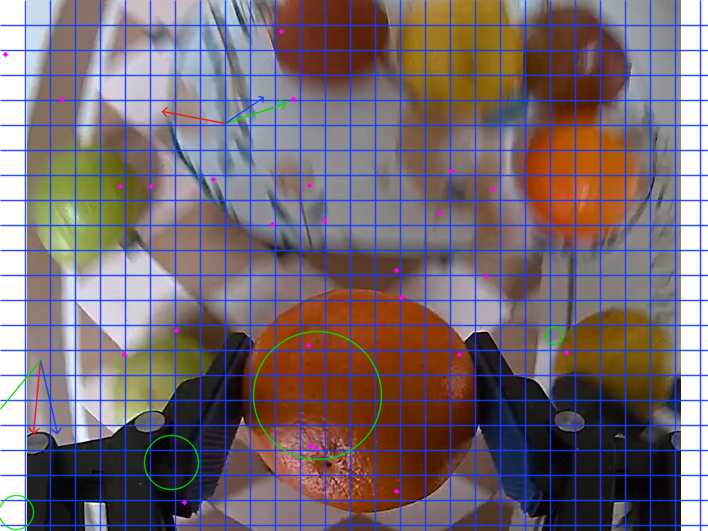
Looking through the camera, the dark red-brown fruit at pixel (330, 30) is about 0.154 m away.
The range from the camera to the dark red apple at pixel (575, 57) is 0.161 m.
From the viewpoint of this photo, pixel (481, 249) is 0.219 m away.
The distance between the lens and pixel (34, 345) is 0.189 m.
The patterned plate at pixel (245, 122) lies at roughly 0.191 m from the camera.
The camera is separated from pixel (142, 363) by 0.158 m.
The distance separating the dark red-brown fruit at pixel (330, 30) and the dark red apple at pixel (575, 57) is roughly 0.117 m.
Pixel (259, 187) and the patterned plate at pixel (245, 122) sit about 0.036 m from each other.
